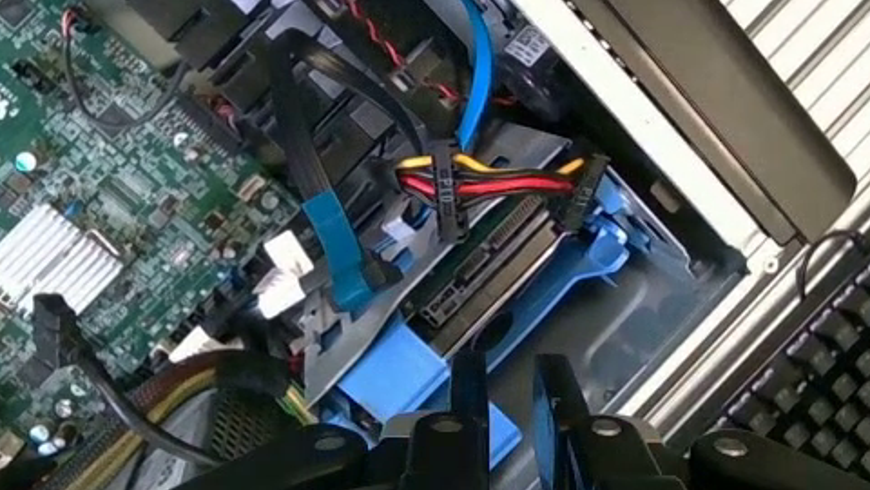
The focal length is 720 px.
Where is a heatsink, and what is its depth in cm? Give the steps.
Position in the image: (46, 256)
Edges: (7, 309), (84, 232)
Size in the image = √((84 − 7)² + (309 − 232)²) = 109 px
Actual size ≈ 4.7 cm
Distance = focal length × actual size ÷ size in the image = 720 × 4.7 ÷ 109 = 31.0 cm
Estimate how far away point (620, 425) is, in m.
0.113
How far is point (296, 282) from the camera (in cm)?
27.8
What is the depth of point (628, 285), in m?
0.265
